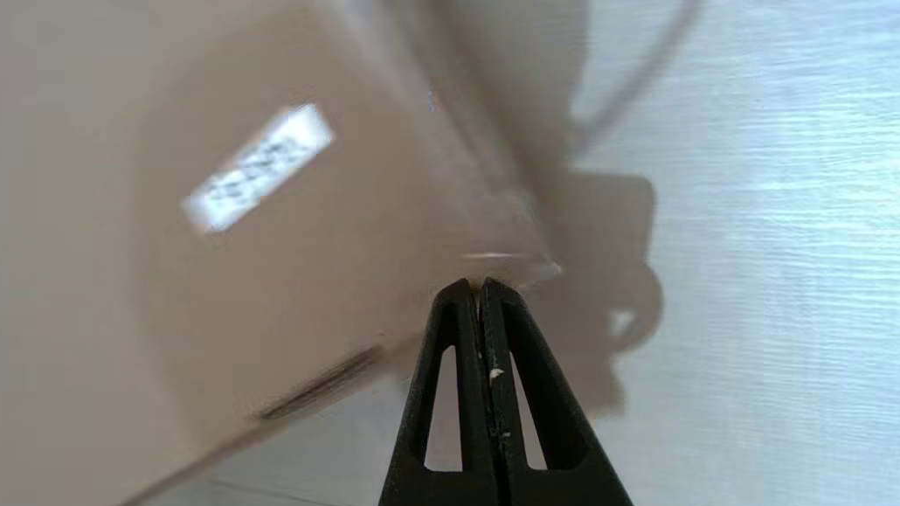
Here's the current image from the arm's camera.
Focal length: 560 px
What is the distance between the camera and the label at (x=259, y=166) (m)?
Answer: Roughly 0.215 meters.
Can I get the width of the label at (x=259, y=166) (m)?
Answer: Roughly 0.021 meters.
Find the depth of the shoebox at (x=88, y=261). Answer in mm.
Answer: Roughly 267 millimeters.
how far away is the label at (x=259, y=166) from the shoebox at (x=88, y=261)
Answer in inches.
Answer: Roughly 4.5 inches.
